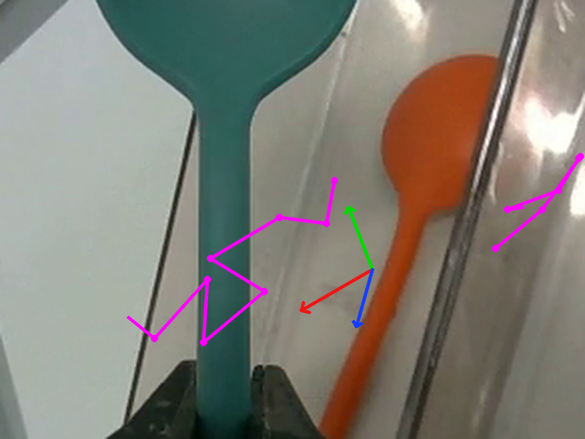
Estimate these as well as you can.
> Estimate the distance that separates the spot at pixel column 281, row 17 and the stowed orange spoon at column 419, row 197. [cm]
11.0
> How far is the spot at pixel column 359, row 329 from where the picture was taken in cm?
23.3
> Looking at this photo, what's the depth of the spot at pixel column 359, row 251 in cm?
24.2
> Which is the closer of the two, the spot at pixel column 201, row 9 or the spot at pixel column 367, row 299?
spot at pixel column 201, row 9
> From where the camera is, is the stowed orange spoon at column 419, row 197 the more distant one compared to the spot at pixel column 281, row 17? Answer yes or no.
Yes.
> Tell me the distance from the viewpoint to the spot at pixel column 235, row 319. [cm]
11.3
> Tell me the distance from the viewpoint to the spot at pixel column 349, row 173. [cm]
24.6
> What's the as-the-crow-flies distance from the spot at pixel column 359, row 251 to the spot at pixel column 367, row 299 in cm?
1.5
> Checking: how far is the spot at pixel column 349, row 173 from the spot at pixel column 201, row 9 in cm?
13.1
